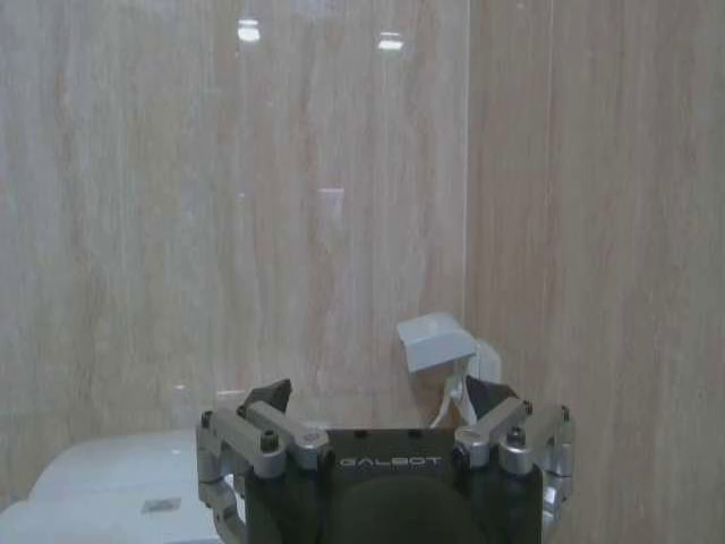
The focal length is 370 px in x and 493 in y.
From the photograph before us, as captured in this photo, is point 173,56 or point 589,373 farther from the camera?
point 173,56

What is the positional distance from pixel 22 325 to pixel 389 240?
649 millimetres

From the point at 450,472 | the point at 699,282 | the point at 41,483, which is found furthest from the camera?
the point at 41,483

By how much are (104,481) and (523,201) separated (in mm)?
645

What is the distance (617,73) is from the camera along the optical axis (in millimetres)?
359

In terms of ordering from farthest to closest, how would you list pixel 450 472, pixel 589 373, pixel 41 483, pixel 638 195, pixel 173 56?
1. pixel 173 56
2. pixel 41 483
3. pixel 589 373
4. pixel 638 195
5. pixel 450 472

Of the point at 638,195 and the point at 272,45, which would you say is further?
the point at 272,45

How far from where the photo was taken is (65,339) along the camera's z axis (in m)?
0.64

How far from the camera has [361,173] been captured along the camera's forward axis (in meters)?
0.69

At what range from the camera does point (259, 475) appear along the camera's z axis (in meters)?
0.13

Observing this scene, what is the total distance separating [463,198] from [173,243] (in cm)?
53.8

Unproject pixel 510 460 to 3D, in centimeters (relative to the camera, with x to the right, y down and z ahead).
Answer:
(5.3, 5.1, 13.4)

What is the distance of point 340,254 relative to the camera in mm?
692

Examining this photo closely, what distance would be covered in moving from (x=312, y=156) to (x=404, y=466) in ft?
1.93

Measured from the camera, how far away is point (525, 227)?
51.5 centimetres

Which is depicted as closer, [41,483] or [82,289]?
[41,483]

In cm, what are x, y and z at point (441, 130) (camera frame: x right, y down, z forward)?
(14.3, -20.4, 69.6)

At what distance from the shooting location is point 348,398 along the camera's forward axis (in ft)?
2.34

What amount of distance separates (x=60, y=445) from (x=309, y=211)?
21.34 inches

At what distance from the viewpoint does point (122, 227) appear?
640 mm

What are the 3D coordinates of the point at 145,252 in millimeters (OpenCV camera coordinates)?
(-388, -30, 648)

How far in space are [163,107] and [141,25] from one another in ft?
0.34

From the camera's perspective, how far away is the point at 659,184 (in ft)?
1.03
